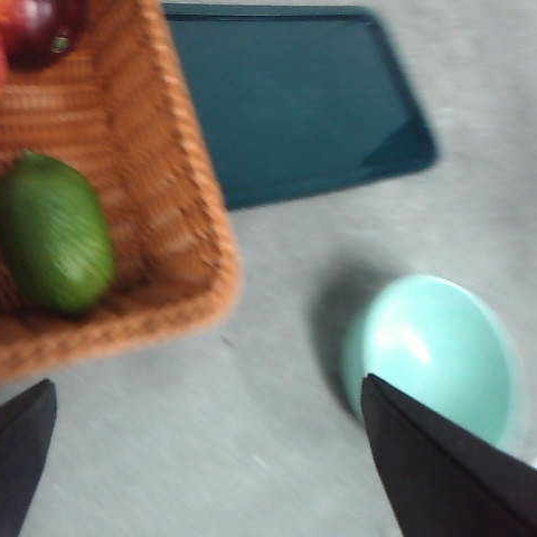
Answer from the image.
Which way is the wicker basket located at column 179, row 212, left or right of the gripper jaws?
left
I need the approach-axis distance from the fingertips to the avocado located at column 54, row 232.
12.9 cm
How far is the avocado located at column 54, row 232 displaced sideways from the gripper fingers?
left 7.6 cm
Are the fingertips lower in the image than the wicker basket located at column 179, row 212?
yes
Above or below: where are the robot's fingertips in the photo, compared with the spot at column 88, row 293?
below
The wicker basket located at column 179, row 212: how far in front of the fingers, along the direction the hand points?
18.0 cm
